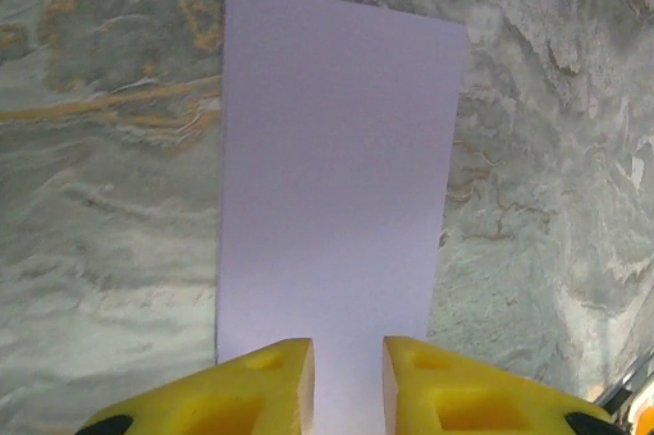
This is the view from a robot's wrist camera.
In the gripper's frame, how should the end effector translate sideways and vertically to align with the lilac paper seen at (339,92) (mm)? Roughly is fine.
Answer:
left by 2 millimetres, up by 28 millimetres
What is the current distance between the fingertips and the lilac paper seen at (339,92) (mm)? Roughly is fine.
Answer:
86 millimetres
